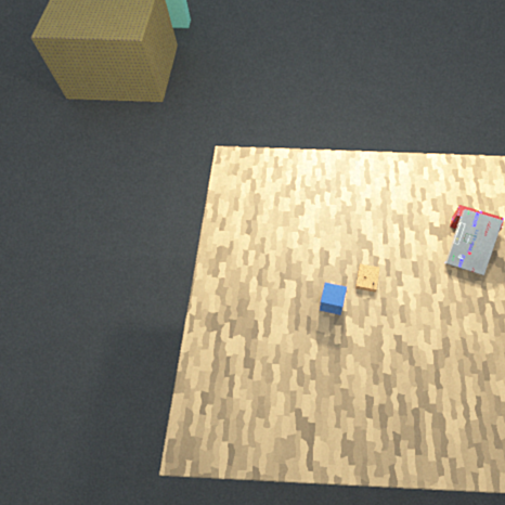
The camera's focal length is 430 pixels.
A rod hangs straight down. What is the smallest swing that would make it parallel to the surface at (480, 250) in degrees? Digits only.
64
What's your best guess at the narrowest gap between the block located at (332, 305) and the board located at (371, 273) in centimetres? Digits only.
3.6
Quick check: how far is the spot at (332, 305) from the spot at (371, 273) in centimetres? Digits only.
15.5
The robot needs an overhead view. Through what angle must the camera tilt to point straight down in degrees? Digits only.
30
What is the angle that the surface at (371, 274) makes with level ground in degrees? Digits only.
1
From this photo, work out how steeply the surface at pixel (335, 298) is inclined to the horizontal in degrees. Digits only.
1
